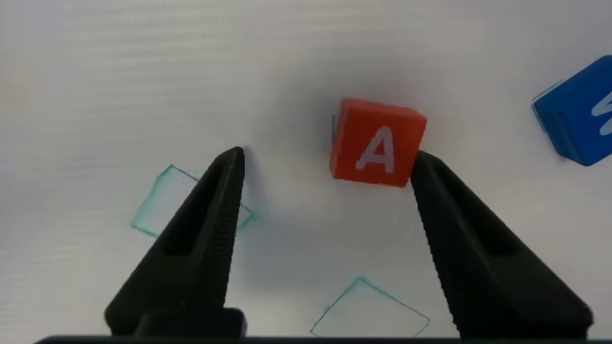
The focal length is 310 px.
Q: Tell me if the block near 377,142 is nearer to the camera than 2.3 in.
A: No
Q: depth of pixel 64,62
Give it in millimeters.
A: Roughly 114 mm
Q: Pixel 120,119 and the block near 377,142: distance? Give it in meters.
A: Roughly 0.102 m
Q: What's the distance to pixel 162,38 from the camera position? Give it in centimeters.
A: Roughly 11.2 cm
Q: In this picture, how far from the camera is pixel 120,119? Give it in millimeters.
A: Roughly 123 mm
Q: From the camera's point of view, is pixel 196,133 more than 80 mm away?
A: Yes
